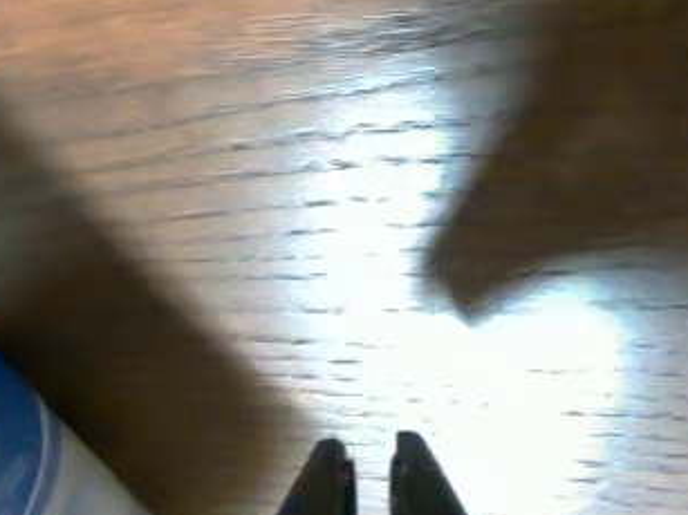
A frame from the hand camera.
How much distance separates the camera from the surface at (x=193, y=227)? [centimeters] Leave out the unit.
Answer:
11.5
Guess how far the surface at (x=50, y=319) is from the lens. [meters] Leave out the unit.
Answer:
0.139
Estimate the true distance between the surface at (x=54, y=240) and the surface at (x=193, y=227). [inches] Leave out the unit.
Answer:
1.2
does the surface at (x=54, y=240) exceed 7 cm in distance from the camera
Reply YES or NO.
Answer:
YES
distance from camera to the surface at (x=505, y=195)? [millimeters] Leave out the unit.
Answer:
94
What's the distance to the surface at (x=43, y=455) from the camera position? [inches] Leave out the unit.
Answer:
5.6
